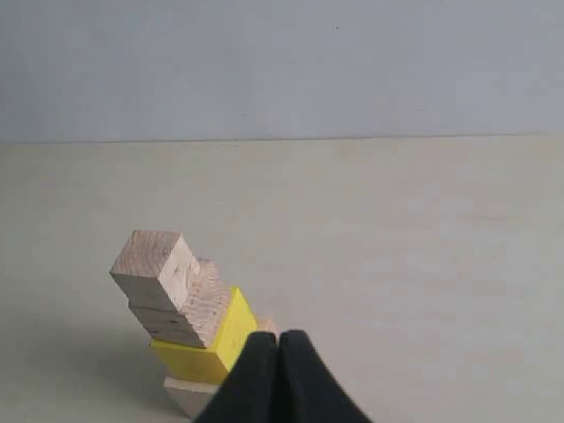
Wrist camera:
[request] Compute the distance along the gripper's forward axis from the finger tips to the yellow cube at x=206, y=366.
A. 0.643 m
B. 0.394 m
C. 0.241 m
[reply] C
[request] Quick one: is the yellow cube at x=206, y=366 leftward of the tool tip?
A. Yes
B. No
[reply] A
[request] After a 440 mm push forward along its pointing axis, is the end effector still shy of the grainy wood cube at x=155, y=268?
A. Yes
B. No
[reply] B
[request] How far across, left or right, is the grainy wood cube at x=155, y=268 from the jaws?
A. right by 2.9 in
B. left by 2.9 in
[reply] B
